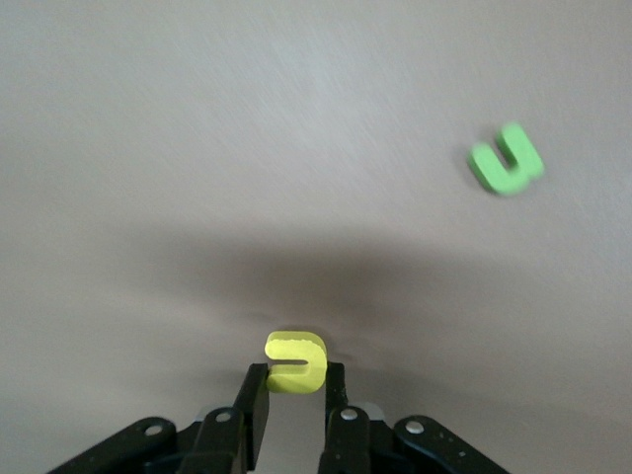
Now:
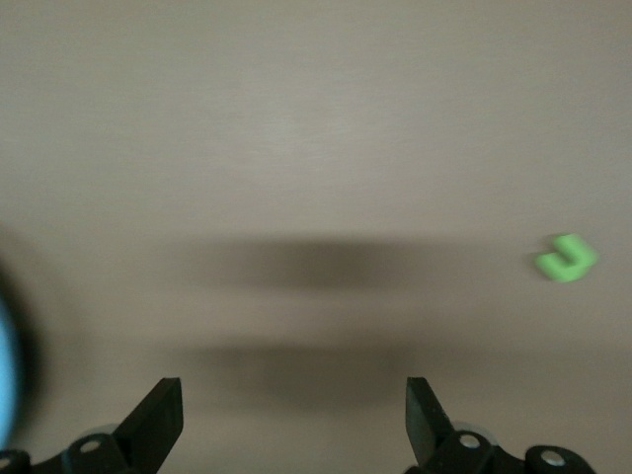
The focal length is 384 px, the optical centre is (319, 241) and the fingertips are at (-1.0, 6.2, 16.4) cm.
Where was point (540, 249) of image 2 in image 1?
[481, 143]
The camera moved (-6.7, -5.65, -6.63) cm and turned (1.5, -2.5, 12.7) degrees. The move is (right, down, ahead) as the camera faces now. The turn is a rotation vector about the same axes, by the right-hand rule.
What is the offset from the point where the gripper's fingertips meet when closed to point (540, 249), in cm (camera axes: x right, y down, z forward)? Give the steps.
In image 1: (481, 143)
Lens distortion: small
Corrected for the turn = (481, 143) rotated by (-1.5, 2.5, -12.7) degrees = (475, 117)
Parallax in y = 117 - 249 = -132 px
Pixels from centre = 117 - 241 = -124 px
Depth = (focal length * move down - pixels from centre * move ahead) / parallax = (384 * (-5.65) - (-124) * (-6.63)) / (-132) = (-2169.6 - 822.12) / (-132) = -2991.72 / (-132) = 22.7 cm
Right of the camera = (x - centre x) * depth / focal length = (540 - 319) * 22.7 / 384 = 13.1 cm
Down from the camera = (y - centre y) * depth / focal length = (249 - 241) * 22.7 / 384 = 0.5 cm
Offset = (right, down, depth) - fingertips = (13.1, 0.5, 22.7) - (-1.0, 6.2, 16.4) = (14.1, -5.7, 6.3) cm
Between the fingers? no
